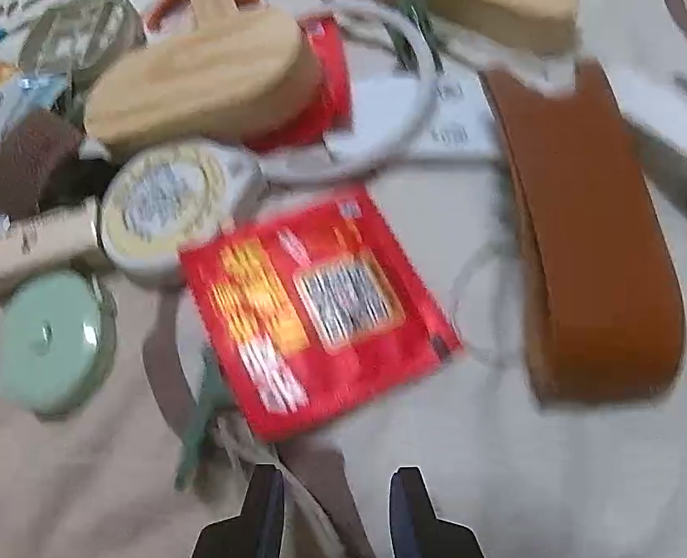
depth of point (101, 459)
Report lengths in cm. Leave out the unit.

13.1

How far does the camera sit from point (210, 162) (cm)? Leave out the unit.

14.5

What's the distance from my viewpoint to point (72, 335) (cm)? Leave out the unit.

13.4

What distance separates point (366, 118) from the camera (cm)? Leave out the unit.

16.2

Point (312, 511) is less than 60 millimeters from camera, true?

No

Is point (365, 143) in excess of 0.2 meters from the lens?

No

